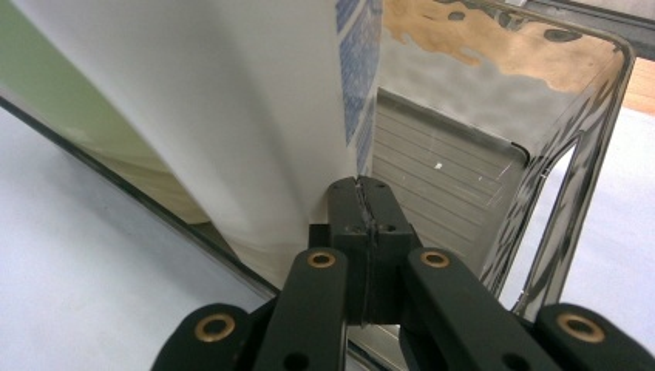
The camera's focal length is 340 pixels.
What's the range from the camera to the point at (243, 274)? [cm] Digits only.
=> 16.3
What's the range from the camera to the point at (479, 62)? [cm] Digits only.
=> 17.3
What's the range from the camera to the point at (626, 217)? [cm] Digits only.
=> 17.5
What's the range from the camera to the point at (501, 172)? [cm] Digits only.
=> 19.1
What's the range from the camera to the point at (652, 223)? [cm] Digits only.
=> 17.3
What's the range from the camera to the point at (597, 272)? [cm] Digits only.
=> 16.2
